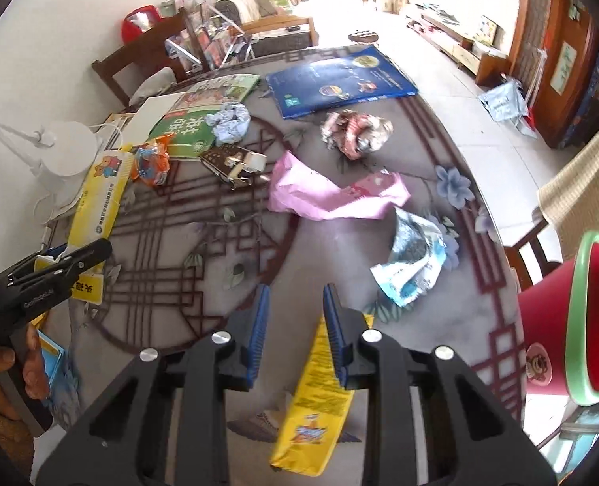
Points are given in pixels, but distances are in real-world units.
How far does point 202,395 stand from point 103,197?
19.8 centimetres

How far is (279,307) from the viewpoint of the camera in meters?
0.237

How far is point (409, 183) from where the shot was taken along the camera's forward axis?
271mm

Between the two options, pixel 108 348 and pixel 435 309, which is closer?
pixel 435 309

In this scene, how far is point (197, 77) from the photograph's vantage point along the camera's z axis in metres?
0.505

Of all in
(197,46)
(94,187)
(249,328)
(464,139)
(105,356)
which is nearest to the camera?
(249,328)

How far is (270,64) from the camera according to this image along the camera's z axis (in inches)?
18.18

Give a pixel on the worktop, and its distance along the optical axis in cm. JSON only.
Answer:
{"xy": [317, 258], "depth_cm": 25.2}

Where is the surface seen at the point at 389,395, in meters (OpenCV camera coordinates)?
(0.024, 0.041, 0.052)

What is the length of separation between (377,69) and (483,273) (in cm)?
41.8

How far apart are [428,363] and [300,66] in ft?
1.783

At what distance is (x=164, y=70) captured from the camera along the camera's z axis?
1.916 feet

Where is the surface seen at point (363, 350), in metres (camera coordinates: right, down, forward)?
(0.021, 0.036, 0.074)

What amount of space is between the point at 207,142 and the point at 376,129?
10.29 inches

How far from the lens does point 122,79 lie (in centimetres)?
54.8

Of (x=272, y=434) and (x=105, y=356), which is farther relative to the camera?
(x=105, y=356)

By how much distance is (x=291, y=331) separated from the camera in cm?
22.5

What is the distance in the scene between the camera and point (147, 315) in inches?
9.93
